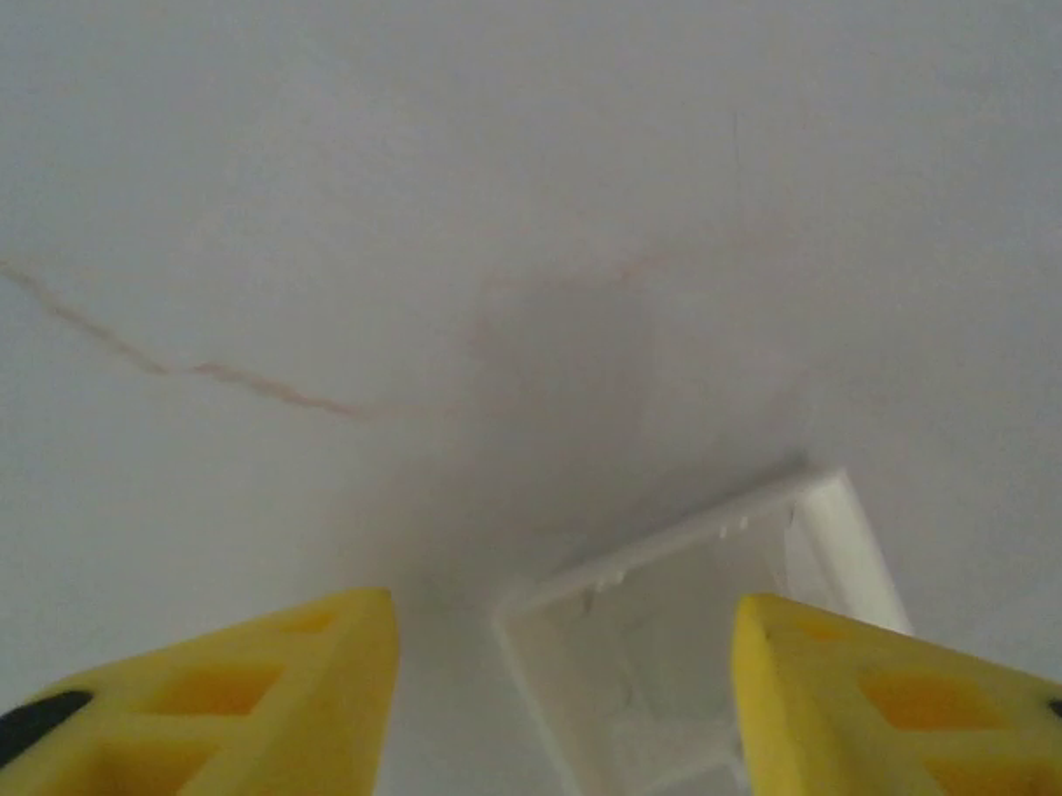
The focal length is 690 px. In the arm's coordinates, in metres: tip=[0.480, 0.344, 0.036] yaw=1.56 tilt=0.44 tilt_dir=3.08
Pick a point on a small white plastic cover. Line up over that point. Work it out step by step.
Small white plastic cover: at (673, 674)
Where the gripper would land: (562, 589)
Error right in the picture ≈ 0.017 m
Error up in the picture ≈ -0.014 m
Picture right, in the arm's axes = (cos(yaw), sin(yaw)) = (cos(1.56), sin(1.56)) = (0.011, 1.000)
Picture up, in the arm's axes = (-sin(yaw), cos(yaw)) = (-1.000, 0.011)
Move = error right * picture right + error up * picture up = 0.017 * (0.011, 1.000) + (-0.014) * (-1.000, 0.011) = (0.014, 0.017) m
New position = tip + move = (0.480, 0.344) + (0.014, 0.017) = (0.494, 0.361) m
Length of the move = sqrt(0.014^2 + 0.017^2) = 0.022 m
Lined up already (within 0.02 m)? 0.022 >= 0.02, so no
